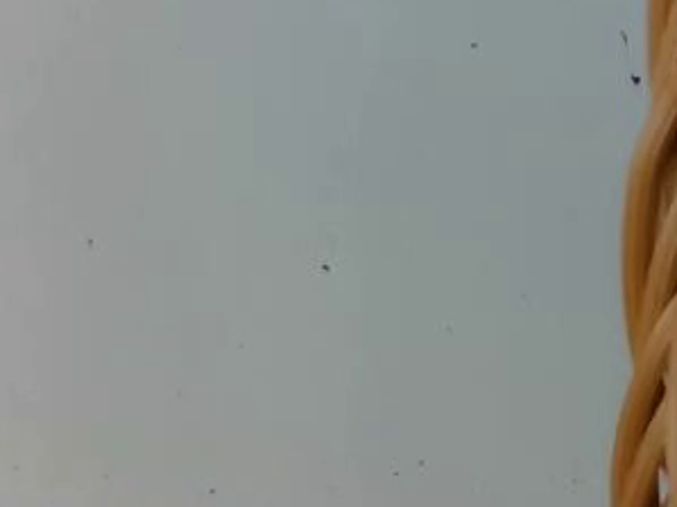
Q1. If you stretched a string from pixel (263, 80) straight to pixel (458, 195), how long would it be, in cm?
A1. I get 5.1cm.

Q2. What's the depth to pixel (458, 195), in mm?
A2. That's 319mm.

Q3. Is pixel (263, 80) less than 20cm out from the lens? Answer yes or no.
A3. no

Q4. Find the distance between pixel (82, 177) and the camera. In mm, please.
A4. That's 290mm.

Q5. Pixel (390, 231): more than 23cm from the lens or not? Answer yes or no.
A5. yes

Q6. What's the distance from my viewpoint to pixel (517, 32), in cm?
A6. Roughly 33.3cm.

